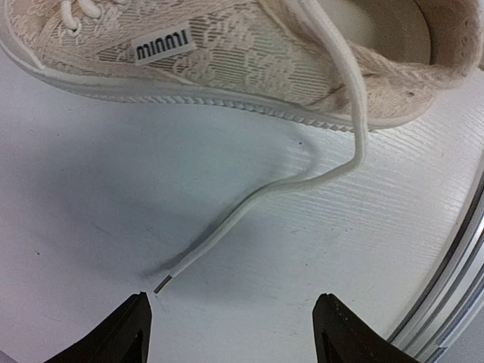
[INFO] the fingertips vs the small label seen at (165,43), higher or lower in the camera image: Lower
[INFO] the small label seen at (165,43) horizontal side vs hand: Left
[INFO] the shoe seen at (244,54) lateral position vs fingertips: Right by 0.002 meters
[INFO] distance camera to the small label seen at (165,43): 0.073 meters
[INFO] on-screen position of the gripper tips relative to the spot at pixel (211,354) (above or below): Above
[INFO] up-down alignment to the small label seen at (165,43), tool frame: Up by 0.094 meters
